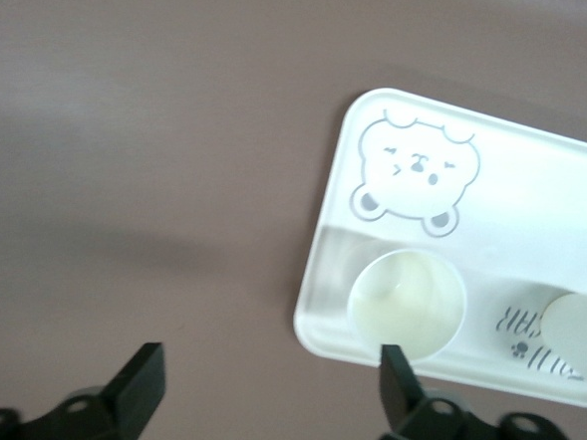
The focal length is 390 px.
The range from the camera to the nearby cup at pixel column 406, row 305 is 32.3 cm.
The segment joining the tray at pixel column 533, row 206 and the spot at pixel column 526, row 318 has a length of 9.9 cm.
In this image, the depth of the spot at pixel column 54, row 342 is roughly 31.7 cm.
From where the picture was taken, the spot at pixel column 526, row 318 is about 33.6 cm away.
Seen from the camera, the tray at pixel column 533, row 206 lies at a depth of 32.2 cm.
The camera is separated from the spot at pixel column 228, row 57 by 29.5 cm.
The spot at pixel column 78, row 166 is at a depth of 29.9 cm.
